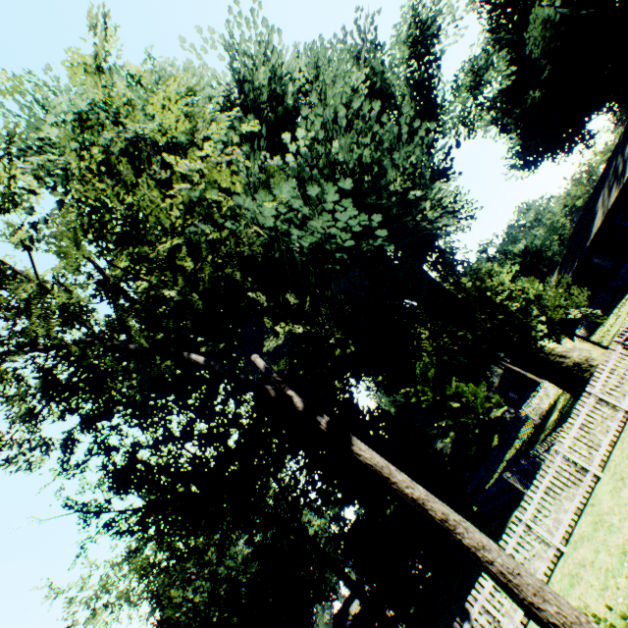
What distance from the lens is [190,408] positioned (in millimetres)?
15719

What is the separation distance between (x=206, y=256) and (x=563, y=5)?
44.1 metres

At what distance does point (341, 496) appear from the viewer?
83.4 ft

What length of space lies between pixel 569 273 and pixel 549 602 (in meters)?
37.6

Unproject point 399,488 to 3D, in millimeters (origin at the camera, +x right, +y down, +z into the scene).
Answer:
(1923, 3900, 7031)

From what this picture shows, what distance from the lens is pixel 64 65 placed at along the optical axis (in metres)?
7.70

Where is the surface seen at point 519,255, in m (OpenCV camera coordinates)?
(38.87, -11.04, 59.38)

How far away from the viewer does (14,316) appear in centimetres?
680

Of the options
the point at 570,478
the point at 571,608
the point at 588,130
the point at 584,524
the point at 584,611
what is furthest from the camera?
the point at 588,130

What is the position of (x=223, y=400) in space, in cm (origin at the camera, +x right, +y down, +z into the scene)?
(-301, 288, 1040)

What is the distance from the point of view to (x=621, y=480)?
322 inches

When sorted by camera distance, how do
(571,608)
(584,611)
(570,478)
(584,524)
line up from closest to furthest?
(571,608)
(584,611)
(584,524)
(570,478)

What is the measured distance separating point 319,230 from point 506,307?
981 cm

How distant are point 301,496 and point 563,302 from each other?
56.5 feet

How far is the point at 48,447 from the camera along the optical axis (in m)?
12.4

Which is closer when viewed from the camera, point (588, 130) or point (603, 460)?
point (603, 460)

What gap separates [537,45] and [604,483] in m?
44.7

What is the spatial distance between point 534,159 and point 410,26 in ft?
77.2

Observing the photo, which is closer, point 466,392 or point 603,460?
point 603,460

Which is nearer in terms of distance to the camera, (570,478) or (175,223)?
(175,223)

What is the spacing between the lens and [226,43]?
73.6ft

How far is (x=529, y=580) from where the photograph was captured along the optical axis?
5.66m

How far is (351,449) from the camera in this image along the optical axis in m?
7.73
